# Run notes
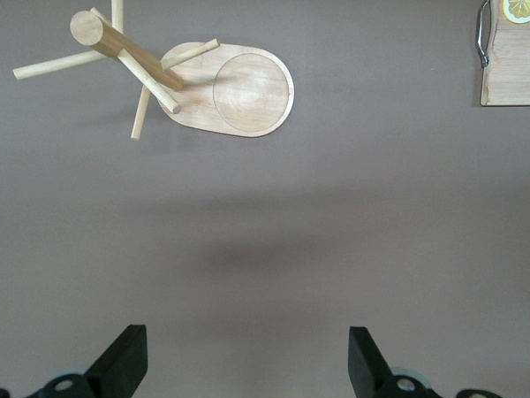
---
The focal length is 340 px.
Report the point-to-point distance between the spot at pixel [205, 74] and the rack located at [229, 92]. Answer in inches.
~1.8 inches.
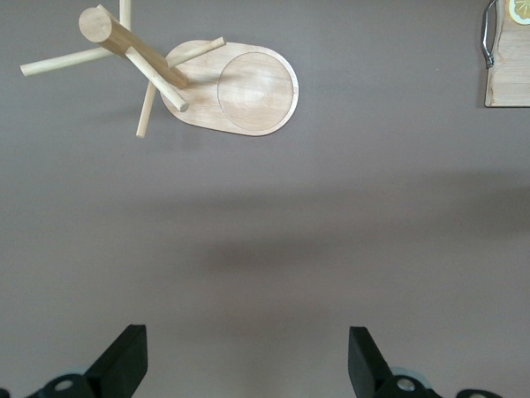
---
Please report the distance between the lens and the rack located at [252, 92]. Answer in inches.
~21.2 inches.
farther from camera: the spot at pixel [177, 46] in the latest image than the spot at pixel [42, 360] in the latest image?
No.
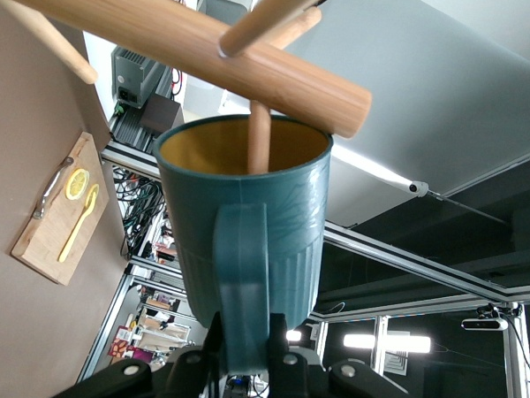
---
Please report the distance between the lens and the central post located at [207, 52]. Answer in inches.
~5.4 inches.
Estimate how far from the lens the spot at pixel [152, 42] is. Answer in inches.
~5.4 inches.
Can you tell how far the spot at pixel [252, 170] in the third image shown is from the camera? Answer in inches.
~6.8 inches.
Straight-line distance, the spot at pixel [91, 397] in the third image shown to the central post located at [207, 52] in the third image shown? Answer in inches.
~4.9 inches.
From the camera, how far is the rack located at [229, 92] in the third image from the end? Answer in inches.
~21.2 inches.
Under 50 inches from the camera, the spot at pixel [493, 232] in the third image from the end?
Yes.
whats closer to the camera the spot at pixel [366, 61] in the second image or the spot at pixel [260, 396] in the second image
The spot at pixel [366, 61] in the second image.
